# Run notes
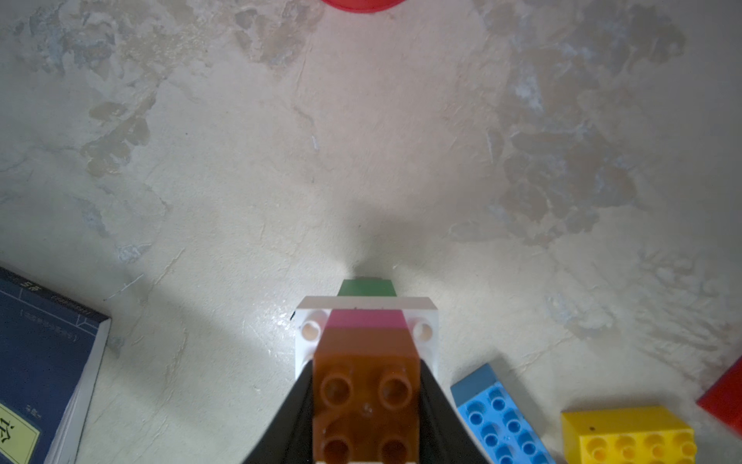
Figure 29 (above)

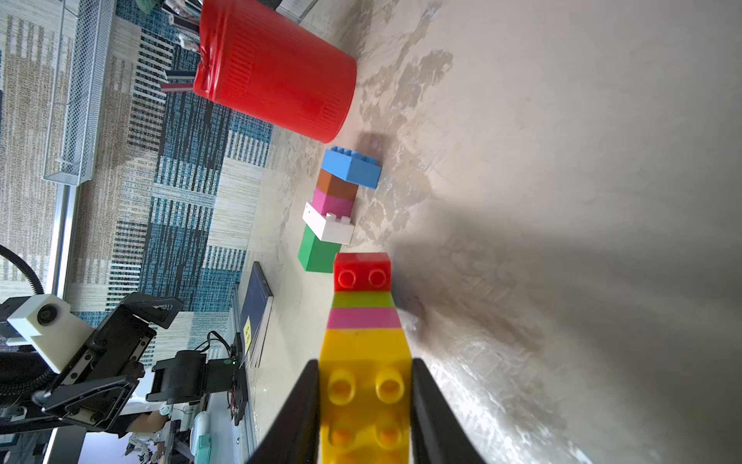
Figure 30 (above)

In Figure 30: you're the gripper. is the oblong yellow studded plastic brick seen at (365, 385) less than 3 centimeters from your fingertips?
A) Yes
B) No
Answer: A)
